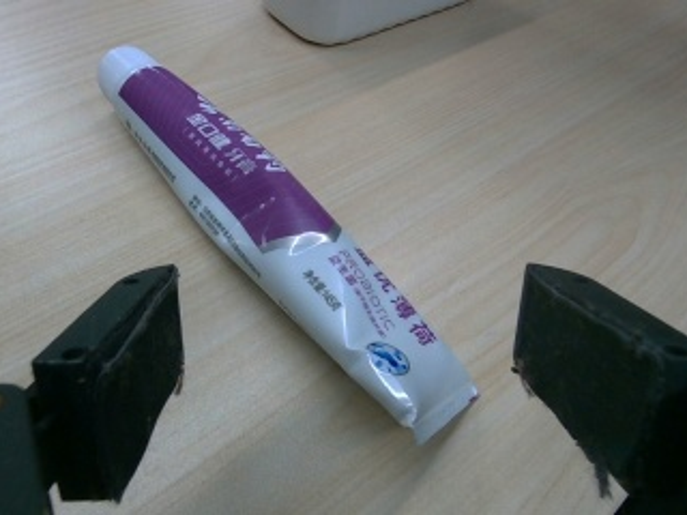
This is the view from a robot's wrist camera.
<question>The spot at pixel column 153, row 189 is it farther from camera than the spot at pixel column 456, row 348? Return JSON.</question>
<answer>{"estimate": true}</answer>
<question>The spot at pixel column 61, row 297 is it farther from camera than the spot at pixel column 239, row 48? Return JSON.</question>
<answer>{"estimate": false}</answer>
<question>The spot at pixel column 492, row 357 is it farther from camera than the spot at pixel column 619, row 91? Return JSON.</question>
<answer>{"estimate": false}</answer>
<question>Where along the depth axis is the spot at pixel column 396, row 350, counting from the camera? Answer in centimeters. Return JSON.</question>
<answer>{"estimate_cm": 13.3}</answer>
<question>Roughly how far is the spot at pixel column 456, row 348 from the spot at pixel column 61, row 297 in the actual scene? Answer in centimeters. Return JSON.</question>
<answer>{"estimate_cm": 13.6}</answer>
<question>Find the real distance, not the image one, between the spot at pixel column 396, row 350 and the spot at pixel column 492, row 357. Answer in centimeters. Return JSON.</question>
<answer>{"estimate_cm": 4.6}</answer>
